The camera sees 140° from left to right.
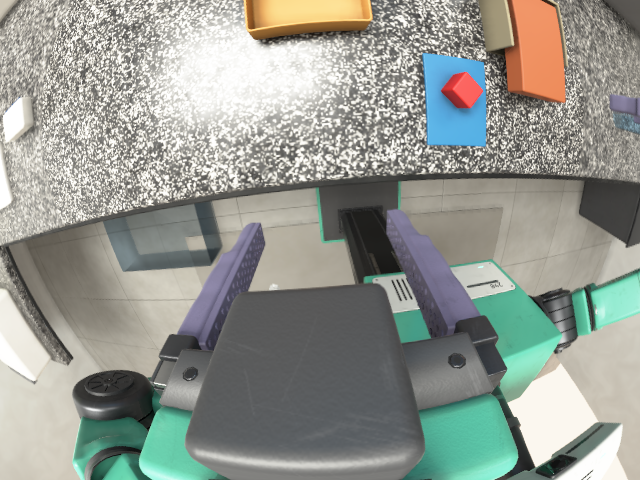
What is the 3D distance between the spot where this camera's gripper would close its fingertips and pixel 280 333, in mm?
130

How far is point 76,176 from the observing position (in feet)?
1.43

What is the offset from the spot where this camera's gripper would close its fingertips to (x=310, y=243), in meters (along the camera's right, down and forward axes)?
(-0.059, 0.029, 1.363)

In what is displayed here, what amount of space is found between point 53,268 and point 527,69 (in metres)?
3.31

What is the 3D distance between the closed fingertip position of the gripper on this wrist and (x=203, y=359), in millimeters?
120

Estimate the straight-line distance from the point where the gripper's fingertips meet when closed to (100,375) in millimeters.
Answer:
267

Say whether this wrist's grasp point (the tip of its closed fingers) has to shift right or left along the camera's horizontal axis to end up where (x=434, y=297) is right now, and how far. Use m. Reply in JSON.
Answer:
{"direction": "right", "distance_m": 0.039}

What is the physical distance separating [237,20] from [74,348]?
3.62 m

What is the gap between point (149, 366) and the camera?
2.15m

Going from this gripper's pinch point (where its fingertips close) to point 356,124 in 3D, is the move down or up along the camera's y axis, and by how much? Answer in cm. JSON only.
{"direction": "up", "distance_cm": 19.8}

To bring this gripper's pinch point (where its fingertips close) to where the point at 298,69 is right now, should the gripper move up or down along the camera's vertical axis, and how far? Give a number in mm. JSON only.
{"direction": "up", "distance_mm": 287}

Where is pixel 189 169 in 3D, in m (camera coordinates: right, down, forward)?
(-0.255, -0.138, 0.456)

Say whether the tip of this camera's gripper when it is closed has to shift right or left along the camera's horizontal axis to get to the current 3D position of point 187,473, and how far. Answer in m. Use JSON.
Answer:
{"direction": "left", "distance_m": 0.029}

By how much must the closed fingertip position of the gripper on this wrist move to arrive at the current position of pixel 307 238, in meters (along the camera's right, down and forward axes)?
(-0.075, -0.001, 1.348)

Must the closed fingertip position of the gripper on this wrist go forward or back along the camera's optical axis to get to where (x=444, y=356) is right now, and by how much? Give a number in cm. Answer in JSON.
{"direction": "back", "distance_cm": 11.4}

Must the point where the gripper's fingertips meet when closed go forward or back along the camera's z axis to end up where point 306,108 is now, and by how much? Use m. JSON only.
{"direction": "forward", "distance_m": 0.249}

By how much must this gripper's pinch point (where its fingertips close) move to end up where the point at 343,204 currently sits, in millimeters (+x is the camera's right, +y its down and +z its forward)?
(105, -155, 1020)

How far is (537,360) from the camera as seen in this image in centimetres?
23.8

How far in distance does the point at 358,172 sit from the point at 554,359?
4.54 meters

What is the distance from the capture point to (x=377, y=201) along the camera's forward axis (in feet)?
3.89
